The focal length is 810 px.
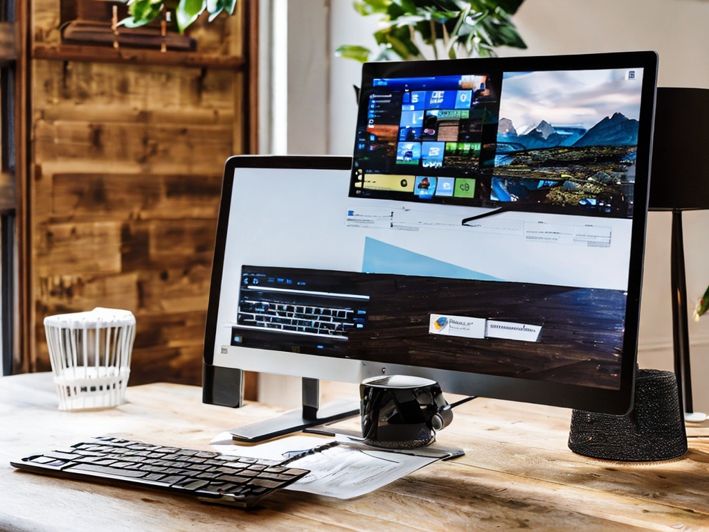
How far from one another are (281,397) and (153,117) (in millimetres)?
934

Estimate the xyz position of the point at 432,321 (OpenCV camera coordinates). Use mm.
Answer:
(107, 76, 1112)

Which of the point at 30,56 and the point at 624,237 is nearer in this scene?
the point at 624,237

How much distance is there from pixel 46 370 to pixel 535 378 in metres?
1.61

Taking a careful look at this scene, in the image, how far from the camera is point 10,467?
1.05 meters

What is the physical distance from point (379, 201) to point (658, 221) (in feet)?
6.25

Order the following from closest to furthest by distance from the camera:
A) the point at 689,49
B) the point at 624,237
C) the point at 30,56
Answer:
the point at 624,237 → the point at 30,56 → the point at 689,49

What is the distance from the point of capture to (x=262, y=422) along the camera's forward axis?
126 cm

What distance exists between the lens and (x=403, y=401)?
3.62 feet

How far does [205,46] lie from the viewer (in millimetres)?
2393

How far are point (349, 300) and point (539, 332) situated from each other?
0.92 feet

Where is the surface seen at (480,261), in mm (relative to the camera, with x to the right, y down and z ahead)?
(170, -6, 1089)

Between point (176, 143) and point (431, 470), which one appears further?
point (176, 143)

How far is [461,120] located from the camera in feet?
3.62

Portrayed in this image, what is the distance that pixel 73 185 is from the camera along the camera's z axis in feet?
7.35

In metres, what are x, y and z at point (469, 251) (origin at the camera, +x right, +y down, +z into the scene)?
(0.16, -0.02, 1.10)

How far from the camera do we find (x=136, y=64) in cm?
231

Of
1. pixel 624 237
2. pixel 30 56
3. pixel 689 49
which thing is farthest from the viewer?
pixel 689 49

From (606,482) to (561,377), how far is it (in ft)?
0.45

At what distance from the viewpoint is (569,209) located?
1.04 meters

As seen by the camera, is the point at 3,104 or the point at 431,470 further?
the point at 3,104

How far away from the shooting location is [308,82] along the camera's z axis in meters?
2.50

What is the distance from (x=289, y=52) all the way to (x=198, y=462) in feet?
5.58
